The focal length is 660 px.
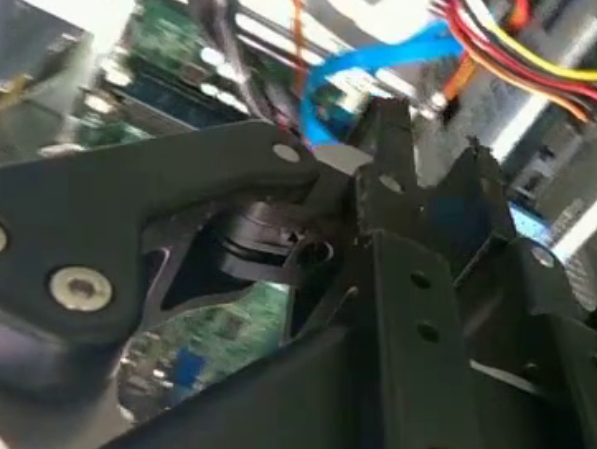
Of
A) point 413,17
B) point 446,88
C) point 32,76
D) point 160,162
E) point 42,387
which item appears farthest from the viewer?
point 32,76

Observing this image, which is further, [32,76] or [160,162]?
[32,76]

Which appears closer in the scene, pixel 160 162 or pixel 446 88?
pixel 160 162

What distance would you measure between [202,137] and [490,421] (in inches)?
2.36

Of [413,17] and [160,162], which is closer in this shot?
[160,162]

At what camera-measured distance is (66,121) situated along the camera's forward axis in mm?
379

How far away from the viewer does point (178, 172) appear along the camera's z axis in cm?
9.5

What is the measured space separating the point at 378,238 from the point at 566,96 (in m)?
0.114

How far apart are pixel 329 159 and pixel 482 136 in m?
0.112

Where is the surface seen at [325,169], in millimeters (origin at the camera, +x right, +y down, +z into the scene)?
(5, -10, 118)

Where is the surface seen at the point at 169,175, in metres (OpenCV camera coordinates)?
(-0.018, -0.007, 0.094)

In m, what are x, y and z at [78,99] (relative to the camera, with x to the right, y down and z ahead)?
(-0.118, -0.068, 0.369)

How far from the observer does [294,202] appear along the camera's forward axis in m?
0.118

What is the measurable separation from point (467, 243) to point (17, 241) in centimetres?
8.1

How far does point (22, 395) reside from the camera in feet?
0.230

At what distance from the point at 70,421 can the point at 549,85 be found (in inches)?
6.14

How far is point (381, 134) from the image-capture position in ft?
0.446

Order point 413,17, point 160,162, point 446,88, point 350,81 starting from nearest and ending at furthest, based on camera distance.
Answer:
point 160,162
point 446,88
point 350,81
point 413,17

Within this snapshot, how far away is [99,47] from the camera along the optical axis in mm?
347

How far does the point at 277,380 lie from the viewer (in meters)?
0.074

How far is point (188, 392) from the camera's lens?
0.466 meters

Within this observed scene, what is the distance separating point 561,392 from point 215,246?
0.057m

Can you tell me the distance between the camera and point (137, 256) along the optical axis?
7.9 centimetres
